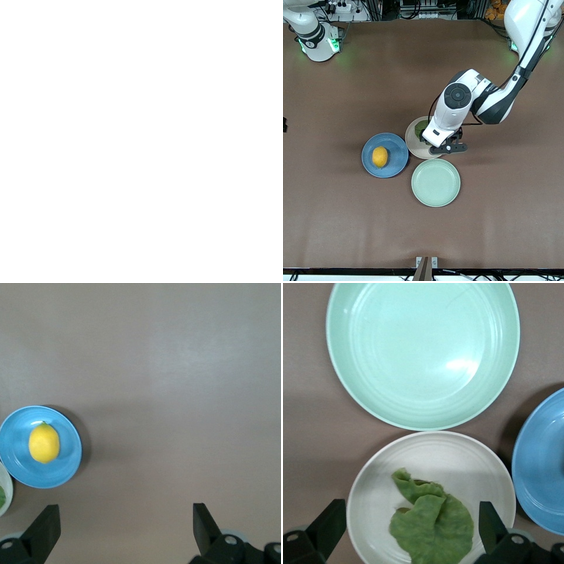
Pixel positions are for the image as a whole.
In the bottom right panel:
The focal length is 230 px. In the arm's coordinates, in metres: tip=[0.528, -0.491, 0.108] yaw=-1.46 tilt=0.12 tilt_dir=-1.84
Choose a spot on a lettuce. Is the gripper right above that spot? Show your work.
Lettuce: pixel (434, 526)
Spot straight below the gripper: (408, 465)
Offset right in the image ≈ 0.028 m
Offset up in the image ≈ -0.074 m
Image right, in the arm's axes = (cos(yaw), sin(yaw)) = (cos(-1.46), sin(-1.46)) = (0.111, -0.994)
Image up, in the arm's axes = (-sin(yaw), cos(yaw)) = (0.994, 0.111)
Move = offset right × image right + offset up × image up = 0.028 × (0.111, -0.994) + (-0.074) × (0.994, 0.111) = (-0.070, -0.036) m
New position = tip + move = (0.528, -0.491) + (-0.070, -0.036) = (0.458, -0.527) m
Length of the move = √((-0.070)² + (-0.036)²) = 0.079 m
Lined up (within 0.02 m)? 0.079 ≥ 0.02, so no
